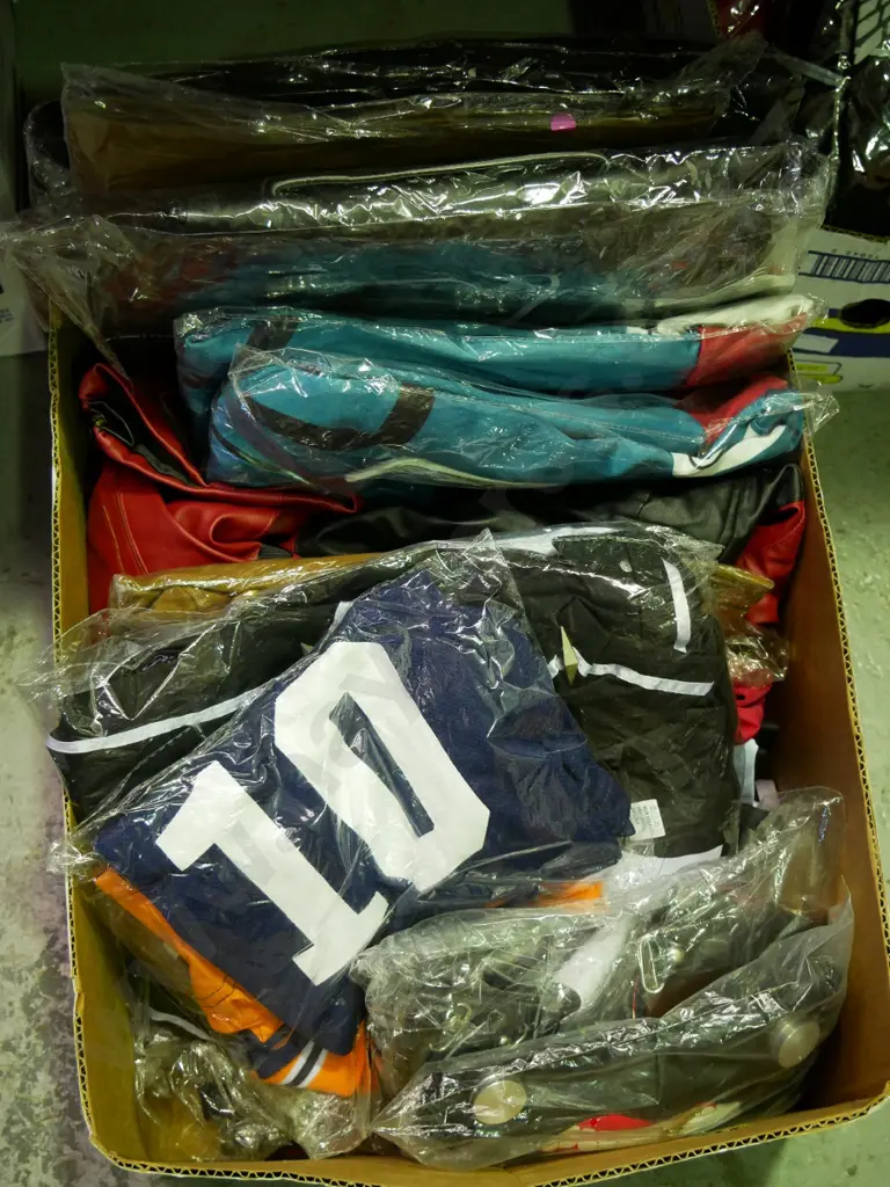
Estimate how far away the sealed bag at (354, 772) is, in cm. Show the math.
Endpoints: (79, 856), (500, 555)
Actual size ≈ 26.9 cm
Apparent size = √((500 - 79)² + (856 - 555)²) = 518 px
Focal length ≈ 1580 px
Depth = focal length · actual size / apparent size = 1580 · 26.9 / 518 = 82.1 cm
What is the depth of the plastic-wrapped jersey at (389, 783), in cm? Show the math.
Endpoints: (110, 898), (508, 564)
Actual size ≈ 27.0 cm
Apparent size = √((508 - 110)² + (898 - 564)²) = 520 px
Depth = focal length · actual size / apparent size = 1580 · 27.0 / 520 = 82.0 cm
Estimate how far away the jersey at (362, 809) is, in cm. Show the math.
Endpoints: (173, 931), (541, 650)
Actual size ≈ 24.1 cm
Apparent size = √((541 - 173)² + (931 - 650)²) = 463 px
Depth = focal length · actual size / apparent size = 1580 · 24.1 / 463 = 82.2 cm
